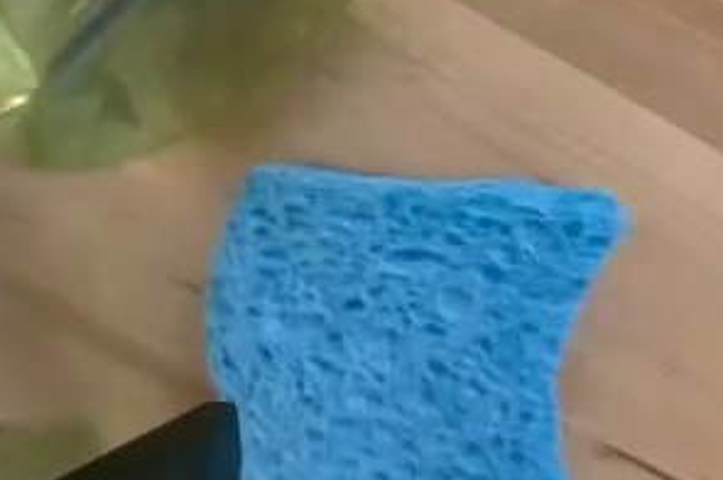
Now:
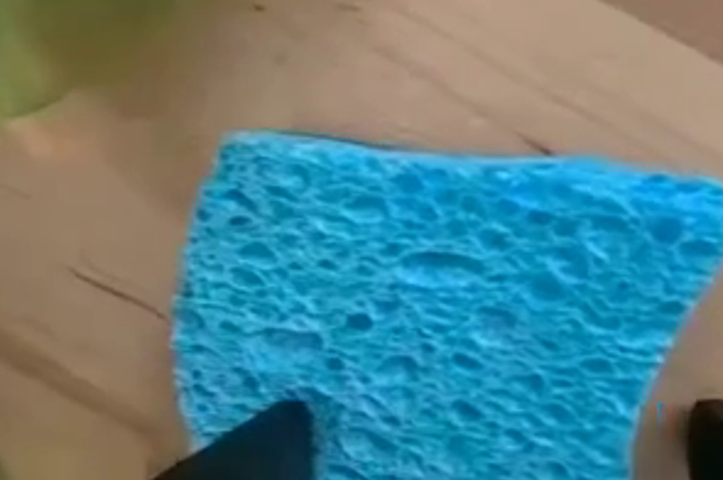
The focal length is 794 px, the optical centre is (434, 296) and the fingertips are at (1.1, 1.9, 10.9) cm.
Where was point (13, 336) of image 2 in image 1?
[112, 326]
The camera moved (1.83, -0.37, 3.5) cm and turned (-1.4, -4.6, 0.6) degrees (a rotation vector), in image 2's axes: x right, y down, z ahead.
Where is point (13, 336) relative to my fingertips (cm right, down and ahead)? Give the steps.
Same point in image 1: (112, 326)
Lens distortion: small
Without the rotation = (112, 326) rotated by (1.4, 4.6, -0.6) degrees = (184, 309)
Parallax in x = 184 - 13 = 171 px
Pixels from centre = 184 - 434 = -250 px
Depth = (focal length * move right - pixels from centre * move ahead) / parallax = (794 * 1.83 - (-250) * 3.5) / 171 = (1453.02 - (-875)) / 171 = 2328.02 / 171 = 13.6 cm
Right of the camera = (x - centre x) * depth / focal length = (13 - 434) * 13.6 / 794 = -7.2 cm
Down from the camera = (y - centre y) * depth / focal length = (336 - 296) * 13.6 / 794 = 0.7 cm
Offset = (right, down, depth) - fingertips = (-7.2, 0.7, 13.6) - (1.1, 1.9, 10.9) = (-8.3, -1.2, 2.7) cm
Would the fingertips close on that exact spot? no
